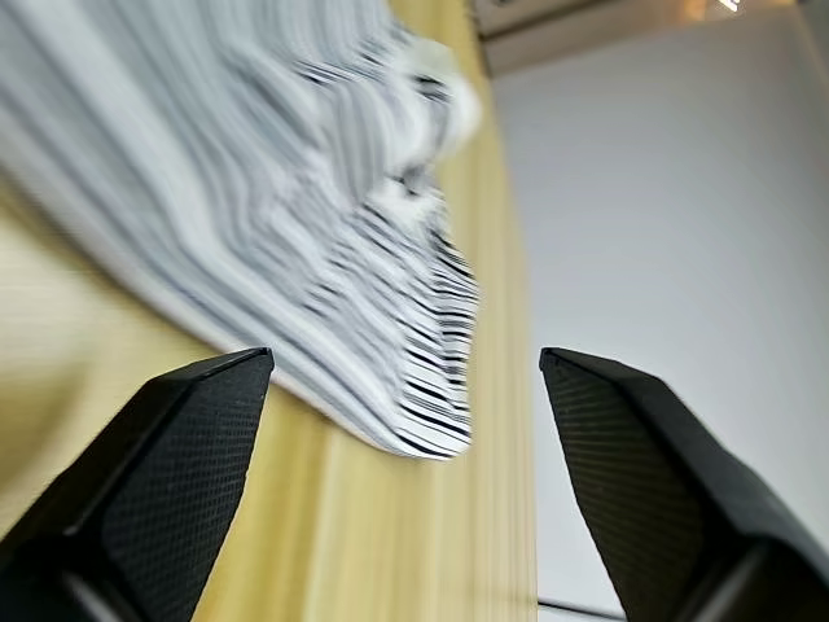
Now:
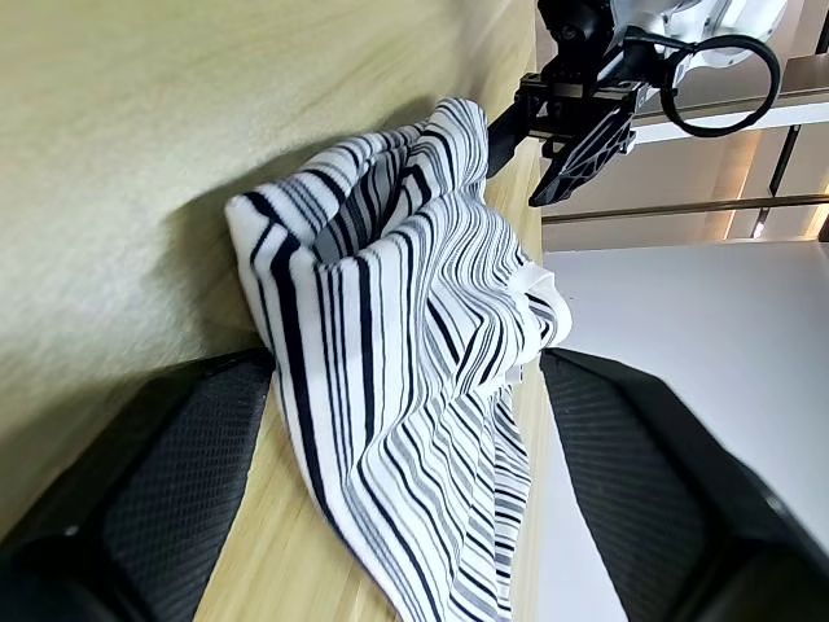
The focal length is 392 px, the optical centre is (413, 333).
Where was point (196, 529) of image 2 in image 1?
on the gripper
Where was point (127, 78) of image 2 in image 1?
out of view
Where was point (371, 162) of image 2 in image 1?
out of view
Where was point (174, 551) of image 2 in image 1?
on the gripper
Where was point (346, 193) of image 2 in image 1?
out of view
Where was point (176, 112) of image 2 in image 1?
out of view
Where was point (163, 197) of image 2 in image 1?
out of view
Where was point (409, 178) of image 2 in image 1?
out of view
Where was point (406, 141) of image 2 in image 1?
out of view
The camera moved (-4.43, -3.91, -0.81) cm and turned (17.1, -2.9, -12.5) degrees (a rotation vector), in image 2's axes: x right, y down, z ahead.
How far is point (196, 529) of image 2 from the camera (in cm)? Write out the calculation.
Same point in image 1: it moves with the camera, so can't triangulate
Depth ≈ 6.9 cm
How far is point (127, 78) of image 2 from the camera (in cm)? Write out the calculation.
Same point in image 1: out of view, so can't triangulate
Depth ≈ 6.9 cm
